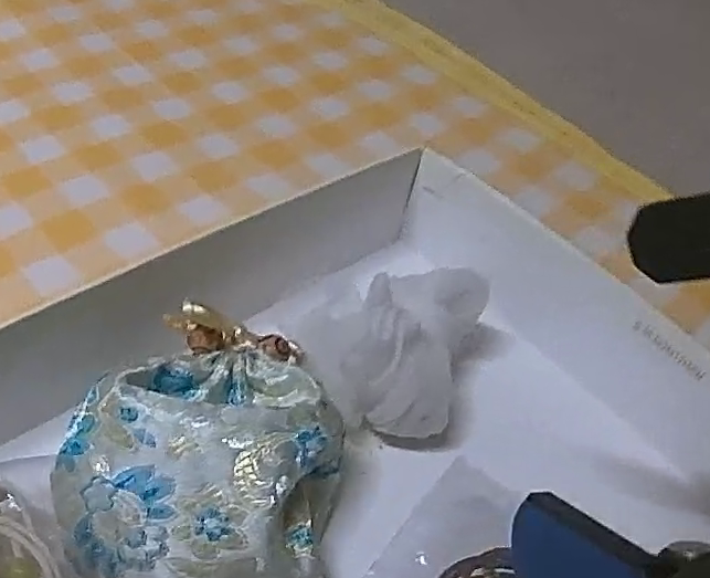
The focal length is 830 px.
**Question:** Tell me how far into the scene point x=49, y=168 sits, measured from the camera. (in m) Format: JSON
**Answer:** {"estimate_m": 0.362}

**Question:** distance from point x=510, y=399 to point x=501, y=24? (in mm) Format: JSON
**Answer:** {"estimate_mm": 353}

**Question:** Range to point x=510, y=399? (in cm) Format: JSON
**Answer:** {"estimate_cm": 31.7}

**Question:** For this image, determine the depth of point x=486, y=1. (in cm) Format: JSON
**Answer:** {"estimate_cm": 60.3}

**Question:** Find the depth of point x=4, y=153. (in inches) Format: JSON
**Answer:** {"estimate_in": 14.3}

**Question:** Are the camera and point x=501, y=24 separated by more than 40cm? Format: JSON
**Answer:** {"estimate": true}

